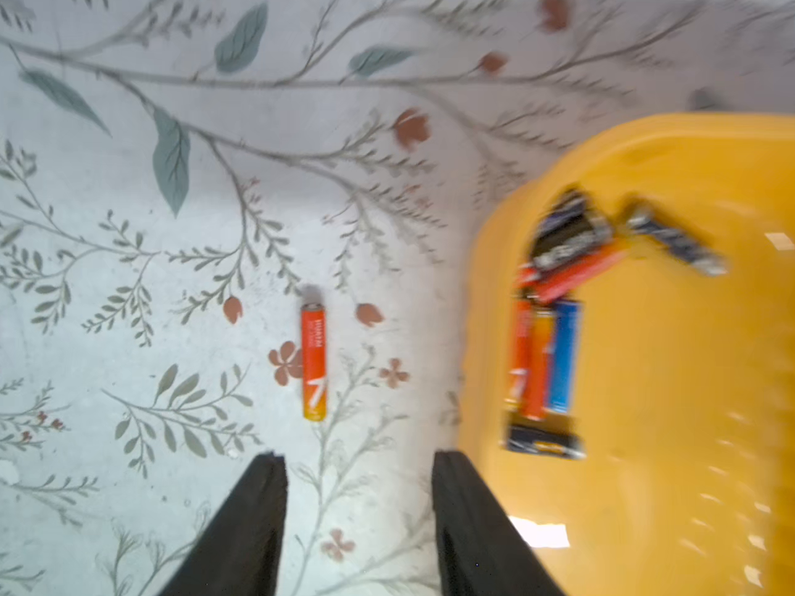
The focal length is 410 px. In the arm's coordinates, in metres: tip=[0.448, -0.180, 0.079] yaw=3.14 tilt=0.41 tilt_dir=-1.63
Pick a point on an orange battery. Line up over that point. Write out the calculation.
Orange battery: pixel (313, 363)
Going straight down, the gripper lands at: (368, 357)
Offset right in the picture: about -0.022 m
Offset up in the picture: about 0.000 m
Picture right, in the arm's axes = (cos(yaw), sin(yaw)) = (cos(3.14), sin(3.14)) = (-1.000, 0.002)
Picture up, in the arm's axes = (-sin(yaw), cos(yaw)) = (-0.002, -1.000)
Move = offset right * picture right + offset up * picture up = -0.022 * (-1.000, 0.002) + 0.000 * (-0.002, -1.000) = (0.022, 0.000) m
Goal = tip + move = (0.448, -0.180) + (0.022, 0.000) = (0.470, -0.180) m
Length of the move = sqrt(0.022^2 + 0.000^2) = 0.022 m
Lined up before the move (within 0.02 m)? 0.022 >= 0.02, so no
